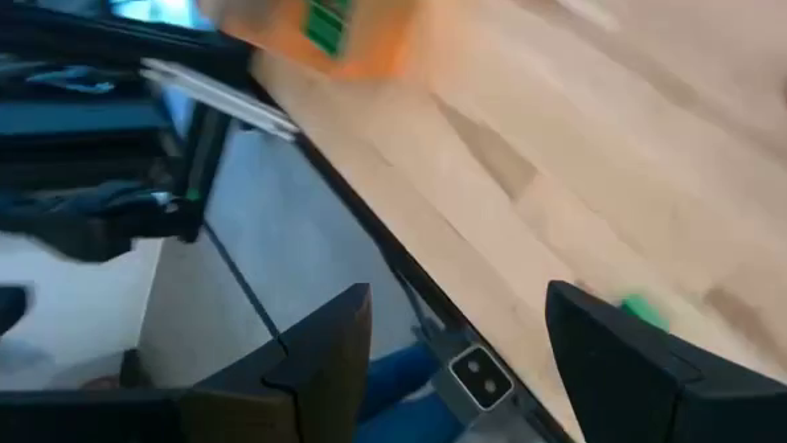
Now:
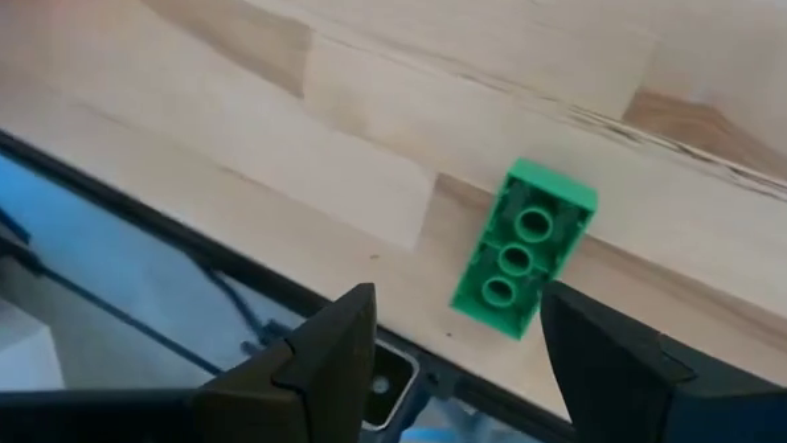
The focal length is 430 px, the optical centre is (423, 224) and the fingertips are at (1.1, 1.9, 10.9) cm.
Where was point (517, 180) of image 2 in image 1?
[629, 307]
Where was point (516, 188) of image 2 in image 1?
[624, 309]
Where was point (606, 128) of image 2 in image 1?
[691, 299]
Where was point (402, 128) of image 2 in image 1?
[570, 248]
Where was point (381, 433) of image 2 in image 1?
[485, 412]
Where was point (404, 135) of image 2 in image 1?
[570, 252]
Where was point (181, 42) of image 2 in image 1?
[455, 143]
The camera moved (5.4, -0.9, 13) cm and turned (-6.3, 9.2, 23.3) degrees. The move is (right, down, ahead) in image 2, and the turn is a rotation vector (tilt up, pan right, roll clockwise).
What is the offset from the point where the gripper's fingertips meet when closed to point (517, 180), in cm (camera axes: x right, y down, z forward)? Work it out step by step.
In image 1: (629, 307)
Lens distortion: small
With the camera's turn undone = (629, 307) rotated by (6.3, -9.2, -23.3) degrees = (556, 188)
Shift in x = 556 − 517 = 39 px
Pixels from centre = 556 − 423 = 133 px
Depth = (focal length × move right − pixels from centre × move ahead) / shift = (430 × 5.4 − 133 × 13) / 39 = (2322 − 1729) / 39 = 593 / 39 = 15.2 cm
Right of the camera = (x − centre x) × depth / focal length = (517 − 423) × 15.2 / 430 = 3.3 cm
Down from the camera = (y − centre y) × depth / focal length = (180 − 224) × 15.2 / 430 = -1.6 cm
Offset = (right, down, depth) − fingertips = (3.3, -1.6, 15.2) − (1.1, 1.9, 10.9) = (2.2, -3.5, 4.3) cm
Between the fingers? no
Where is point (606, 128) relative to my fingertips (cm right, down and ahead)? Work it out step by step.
In image 1: (691, 299)
Lens distortion: small
With the camera's turn undone = (691, 299) rotated by (6.3, -9.2, -23.3) degrees = (603, 159)
Shift in y = 159 − 128 = 31 px
Pixels from centre = 159 − 224 = -65 px
Depth = (focal length × move down − pixels from centre × move ahead) / shift = (430 × (-0.9) − (-65) × 13) / 31 = (-387 − (-845)) / 31 = 458 / 31 = 14.8 cm
Right of the camera = (x − centre x) × depth / focal length = (606 − 423) × 14.8 / 430 = 6.3 cm
Down from the camera = (y − centre y) × depth / focal length = (128 − 224) × 14.8 / 430 = -3.3 cm
Offset = (right, down, depth) − fingertips = (6.3, -3.3, 14.8) − (1.1, 1.9, 10.9) = (5.2, -5.2, 3.9) cm
Between the fingers? no
